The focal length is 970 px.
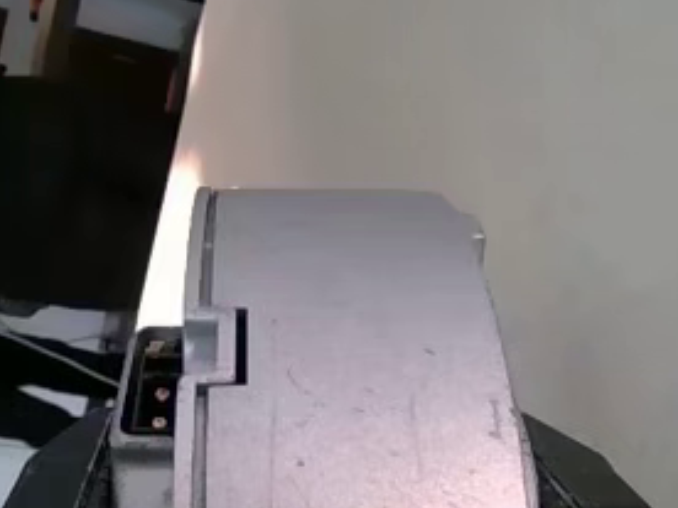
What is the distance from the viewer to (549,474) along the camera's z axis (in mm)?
86

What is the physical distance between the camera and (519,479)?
7.9 centimetres

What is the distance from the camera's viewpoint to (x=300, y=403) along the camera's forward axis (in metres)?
0.08

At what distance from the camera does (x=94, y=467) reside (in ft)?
0.26

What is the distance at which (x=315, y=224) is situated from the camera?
9.7cm

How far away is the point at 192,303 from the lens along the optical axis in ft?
0.28

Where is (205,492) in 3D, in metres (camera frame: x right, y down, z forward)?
(-0.010, 0.018, 0.074)

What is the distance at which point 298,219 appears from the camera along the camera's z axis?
3.82 inches

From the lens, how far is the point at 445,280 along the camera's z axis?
0.303 ft

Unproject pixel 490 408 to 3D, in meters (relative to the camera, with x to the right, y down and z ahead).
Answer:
(0.012, 0.013, 0.082)

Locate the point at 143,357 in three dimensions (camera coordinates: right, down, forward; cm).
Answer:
(-1.9, 1.0, 9.1)

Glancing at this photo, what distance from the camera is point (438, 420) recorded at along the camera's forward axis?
0.264ft
